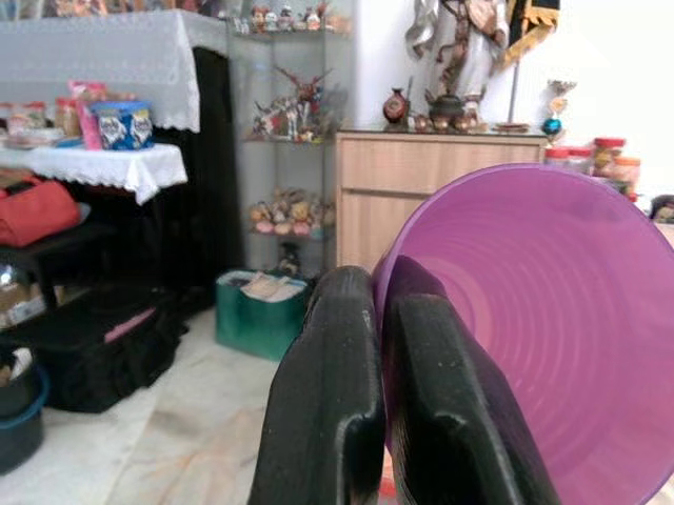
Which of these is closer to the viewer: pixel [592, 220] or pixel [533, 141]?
Pixel [592, 220]

